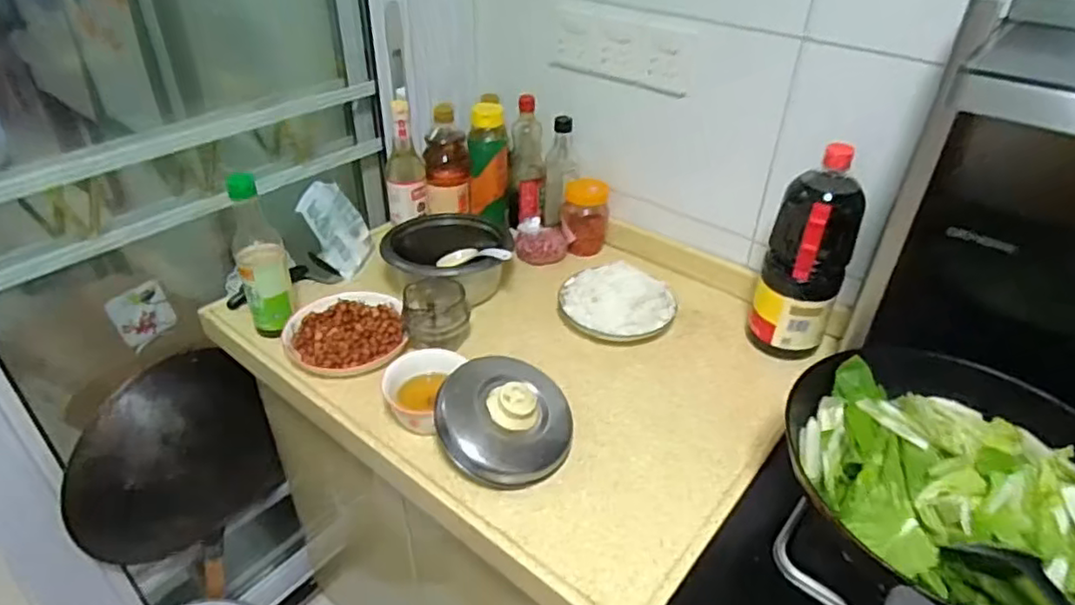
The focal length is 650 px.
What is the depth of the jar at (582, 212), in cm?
112.8
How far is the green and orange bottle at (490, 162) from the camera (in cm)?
110.9
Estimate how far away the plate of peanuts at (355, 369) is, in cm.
93.3
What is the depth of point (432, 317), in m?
0.881
